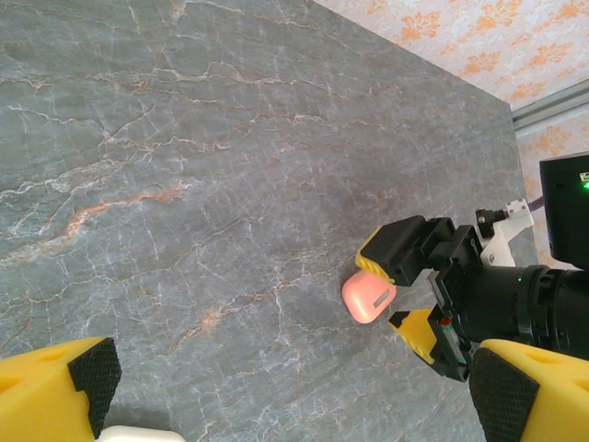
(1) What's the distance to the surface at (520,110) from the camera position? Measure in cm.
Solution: It's roughly 66.0 centimetres from the lens.
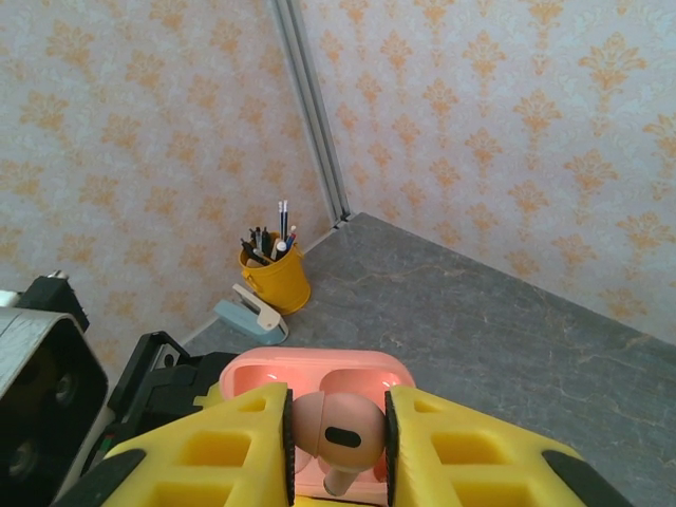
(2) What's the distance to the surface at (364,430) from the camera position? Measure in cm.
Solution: It's roughly 8.6 centimetres from the lens.
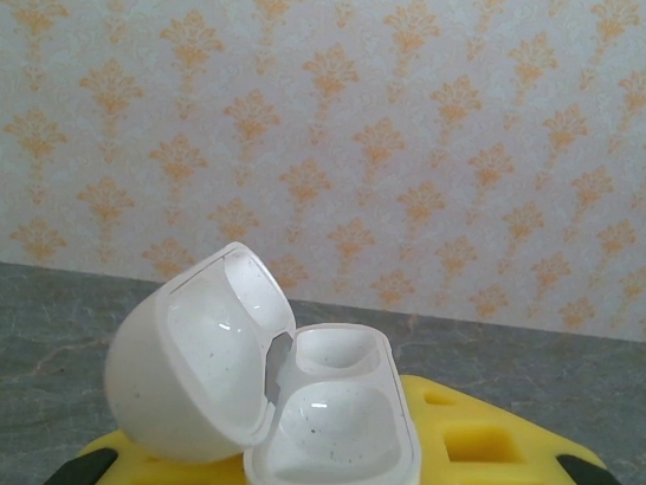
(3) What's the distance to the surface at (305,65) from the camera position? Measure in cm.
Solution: It's roughly 47.5 centimetres from the lens.
